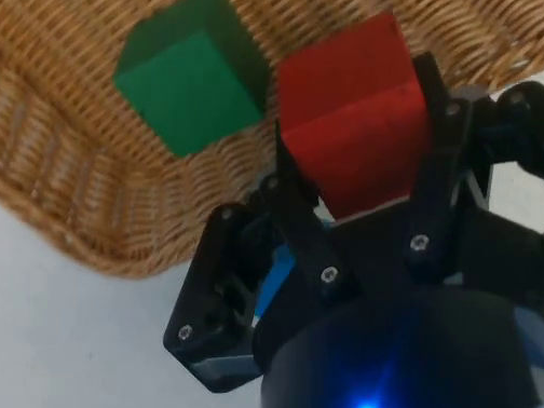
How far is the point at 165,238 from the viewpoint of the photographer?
35.3 cm

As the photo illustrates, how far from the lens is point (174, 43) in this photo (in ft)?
0.90

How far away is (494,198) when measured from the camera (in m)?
0.41

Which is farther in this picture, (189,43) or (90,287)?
(90,287)

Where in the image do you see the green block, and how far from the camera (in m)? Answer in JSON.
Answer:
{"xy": [191, 69], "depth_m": 0.280}

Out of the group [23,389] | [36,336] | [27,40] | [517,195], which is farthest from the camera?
[23,389]

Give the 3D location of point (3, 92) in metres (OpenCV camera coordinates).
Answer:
(-0.136, -0.057, 0.336)

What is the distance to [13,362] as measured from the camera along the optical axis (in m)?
0.52

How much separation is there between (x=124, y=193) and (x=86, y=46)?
0.08 meters

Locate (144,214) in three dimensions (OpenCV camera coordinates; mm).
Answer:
(-72, 6, 367)

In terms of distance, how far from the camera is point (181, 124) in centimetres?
29.9

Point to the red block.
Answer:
[354,119]

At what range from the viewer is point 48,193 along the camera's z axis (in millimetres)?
342

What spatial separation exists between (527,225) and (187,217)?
0.22 meters

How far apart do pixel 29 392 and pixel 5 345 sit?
5.8 centimetres

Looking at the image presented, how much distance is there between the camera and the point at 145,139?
367 mm

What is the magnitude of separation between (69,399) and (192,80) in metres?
0.36

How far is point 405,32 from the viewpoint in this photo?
1.059 ft

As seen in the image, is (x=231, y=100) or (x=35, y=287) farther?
(x=35, y=287)
